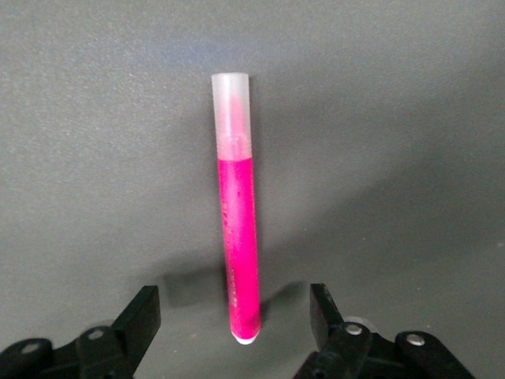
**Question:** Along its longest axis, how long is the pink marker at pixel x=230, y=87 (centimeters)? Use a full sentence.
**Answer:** The longest measurement of the pink marker at pixel x=230, y=87 is around 13.1 centimeters.

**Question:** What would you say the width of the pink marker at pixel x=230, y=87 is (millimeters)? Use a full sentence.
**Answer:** Side to side, the width of the pink marker at pixel x=230, y=87 is about 15 millimeters.

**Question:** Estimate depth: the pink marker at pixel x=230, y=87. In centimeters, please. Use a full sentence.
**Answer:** The depth of the pink marker at pixel x=230, y=87 is 12.9 centimeters.

